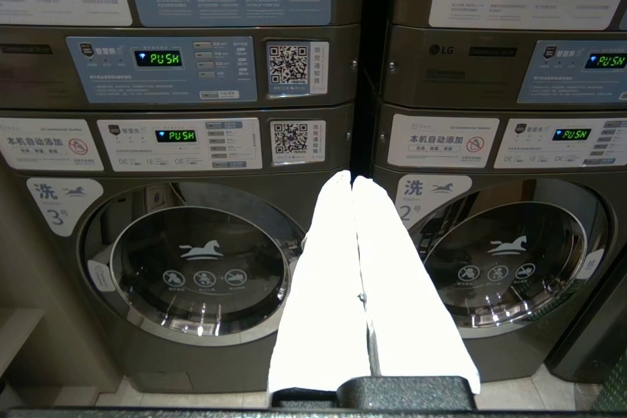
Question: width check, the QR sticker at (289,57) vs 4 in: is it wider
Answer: no

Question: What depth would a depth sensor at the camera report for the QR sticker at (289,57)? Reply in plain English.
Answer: Maybe 24.1 in.

